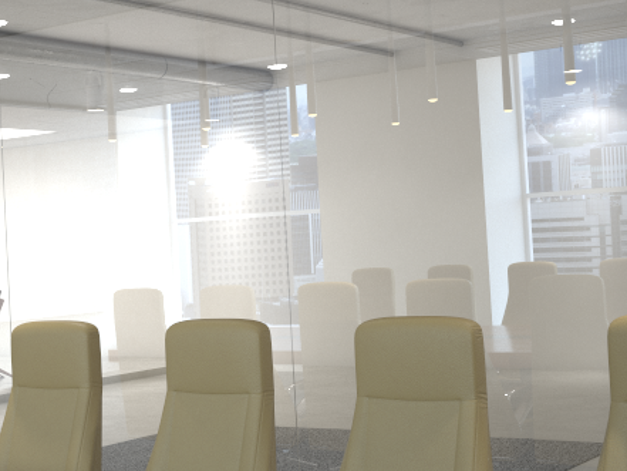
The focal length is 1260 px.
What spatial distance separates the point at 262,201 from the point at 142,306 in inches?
38.7

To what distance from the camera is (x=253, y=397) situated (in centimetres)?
440

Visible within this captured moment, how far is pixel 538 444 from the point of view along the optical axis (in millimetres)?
5757

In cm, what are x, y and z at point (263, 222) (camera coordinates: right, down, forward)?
(-26, -7, 649)

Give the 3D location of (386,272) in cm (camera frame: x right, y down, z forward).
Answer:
(34, 18, 613)

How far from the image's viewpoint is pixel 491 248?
19.2ft

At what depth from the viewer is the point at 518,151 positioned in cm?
577

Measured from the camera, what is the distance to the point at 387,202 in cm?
612

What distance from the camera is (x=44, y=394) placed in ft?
16.1

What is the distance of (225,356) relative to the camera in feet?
14.6

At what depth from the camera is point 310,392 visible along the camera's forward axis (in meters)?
6.37

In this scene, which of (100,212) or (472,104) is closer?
(472,104)

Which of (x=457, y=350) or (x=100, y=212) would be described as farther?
(x=100, y=212)

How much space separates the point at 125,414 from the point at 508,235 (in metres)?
2.48

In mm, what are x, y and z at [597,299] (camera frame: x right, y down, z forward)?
(1216, 274, 5601)

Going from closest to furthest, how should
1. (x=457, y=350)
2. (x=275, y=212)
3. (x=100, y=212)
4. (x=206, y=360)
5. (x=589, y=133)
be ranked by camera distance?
1. (x=457, y=350)
2. (x=206, y=360)
3. (x=589, y=133)
4. (x=275, y=212)
5. (x=100, y=212)

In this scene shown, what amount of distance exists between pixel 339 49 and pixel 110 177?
1.61 meters

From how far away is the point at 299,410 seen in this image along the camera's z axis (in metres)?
6.40

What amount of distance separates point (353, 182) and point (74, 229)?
185 cm

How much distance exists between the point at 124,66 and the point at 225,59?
69 centimetres

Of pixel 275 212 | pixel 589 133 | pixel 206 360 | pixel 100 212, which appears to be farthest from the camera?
pixel 100 212

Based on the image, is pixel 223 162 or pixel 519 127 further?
pixel 223 162

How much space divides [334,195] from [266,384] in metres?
2.01
